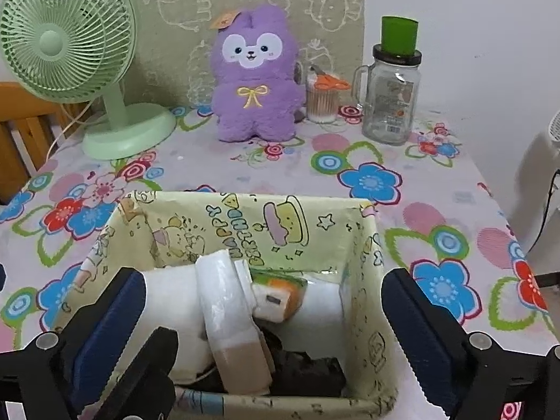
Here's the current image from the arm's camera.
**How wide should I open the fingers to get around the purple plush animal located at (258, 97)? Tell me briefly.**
Approximately 4.7 inches.

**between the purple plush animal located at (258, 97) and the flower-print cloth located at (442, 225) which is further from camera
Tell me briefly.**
The purple plush animal is further.

